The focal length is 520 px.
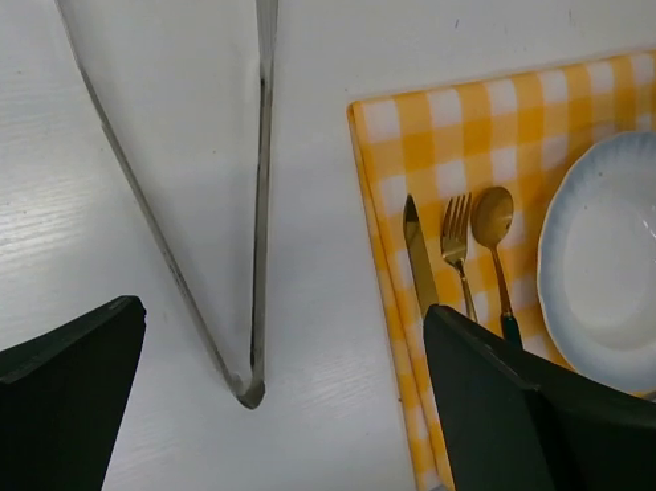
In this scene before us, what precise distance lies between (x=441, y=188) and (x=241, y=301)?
0.545ft

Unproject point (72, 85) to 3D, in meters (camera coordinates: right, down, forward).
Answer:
(-0.146, -0.091, 0.289)

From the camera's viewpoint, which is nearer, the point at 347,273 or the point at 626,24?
the point at 347,273

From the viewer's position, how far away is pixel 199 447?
326 millimetres

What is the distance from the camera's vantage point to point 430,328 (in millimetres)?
147

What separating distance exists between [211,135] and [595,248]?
1.084ft

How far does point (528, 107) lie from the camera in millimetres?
402

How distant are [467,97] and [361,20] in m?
0.09

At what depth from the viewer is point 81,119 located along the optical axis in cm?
29.2

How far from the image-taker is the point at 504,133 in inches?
15.70

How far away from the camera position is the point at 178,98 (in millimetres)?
313

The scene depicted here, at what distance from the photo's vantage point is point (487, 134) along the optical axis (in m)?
0.39

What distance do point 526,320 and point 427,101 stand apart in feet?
0.63

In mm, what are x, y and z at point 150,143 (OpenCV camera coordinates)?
(-107, -61, 308)

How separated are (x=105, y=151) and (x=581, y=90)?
1.175 ft

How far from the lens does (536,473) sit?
8.0 centimetres

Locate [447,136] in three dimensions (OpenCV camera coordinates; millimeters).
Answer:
(85, -78, 378)

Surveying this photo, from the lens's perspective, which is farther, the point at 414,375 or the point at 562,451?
the point at 414,375

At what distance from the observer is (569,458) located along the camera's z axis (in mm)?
70

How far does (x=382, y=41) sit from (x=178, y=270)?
212 millimetres

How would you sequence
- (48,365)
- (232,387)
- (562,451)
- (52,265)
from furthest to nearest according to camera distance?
(232,387)
(52,265)
(48,365)
(562,451)

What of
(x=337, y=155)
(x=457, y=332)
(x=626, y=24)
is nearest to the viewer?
(x=457, y=332)

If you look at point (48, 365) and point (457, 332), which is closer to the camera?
point (48, 365)
